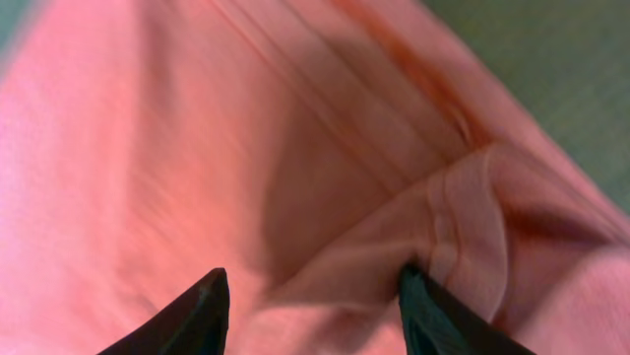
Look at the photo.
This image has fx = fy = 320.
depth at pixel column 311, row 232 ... 4.7 in
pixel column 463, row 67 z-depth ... 3.9 in
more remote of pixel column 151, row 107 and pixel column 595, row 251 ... pixel column 151, row 107
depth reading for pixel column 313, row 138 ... 4.5 in
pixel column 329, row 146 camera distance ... 4.5 in
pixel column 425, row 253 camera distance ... 4.0 in
